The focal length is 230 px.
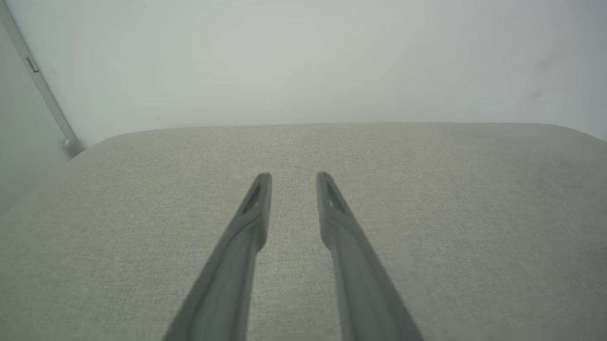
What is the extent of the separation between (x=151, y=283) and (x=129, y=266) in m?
0.032

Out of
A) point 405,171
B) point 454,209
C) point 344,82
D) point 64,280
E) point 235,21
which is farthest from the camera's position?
point 344,82

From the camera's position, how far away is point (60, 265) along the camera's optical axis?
20.6cm

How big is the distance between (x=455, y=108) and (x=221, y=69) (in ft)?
2.218

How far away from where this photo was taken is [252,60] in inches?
23.08

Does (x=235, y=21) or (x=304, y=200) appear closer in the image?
(x=304, y=200)

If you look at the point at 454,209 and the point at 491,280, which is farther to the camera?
the point at 454,209

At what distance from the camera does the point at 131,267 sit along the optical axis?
0.206m

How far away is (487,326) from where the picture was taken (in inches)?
6.86

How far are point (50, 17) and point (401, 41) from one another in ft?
2.788

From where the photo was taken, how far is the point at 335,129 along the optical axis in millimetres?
458

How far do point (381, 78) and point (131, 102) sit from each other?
69.1 cm

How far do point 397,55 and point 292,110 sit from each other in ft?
1.010

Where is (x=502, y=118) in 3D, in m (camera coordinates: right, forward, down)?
(0.631, 0.709, -0.137)

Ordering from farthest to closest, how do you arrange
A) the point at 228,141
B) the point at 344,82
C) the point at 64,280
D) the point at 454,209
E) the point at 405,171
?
the point at 344,82
the point at 228,141
the point at 405,171
the point at 454,209
the point at 64,280

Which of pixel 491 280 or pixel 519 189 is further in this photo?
pixel 519 189

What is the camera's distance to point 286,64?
0.595 m

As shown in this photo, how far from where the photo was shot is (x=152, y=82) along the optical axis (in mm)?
605

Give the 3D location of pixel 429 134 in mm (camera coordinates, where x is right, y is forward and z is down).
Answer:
(238, 432, -51)

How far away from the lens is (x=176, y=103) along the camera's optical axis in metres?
0.639

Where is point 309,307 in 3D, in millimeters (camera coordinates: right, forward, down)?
(6, 183, 116)

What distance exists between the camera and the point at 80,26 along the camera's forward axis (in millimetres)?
522

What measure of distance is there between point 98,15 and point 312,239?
0.698m
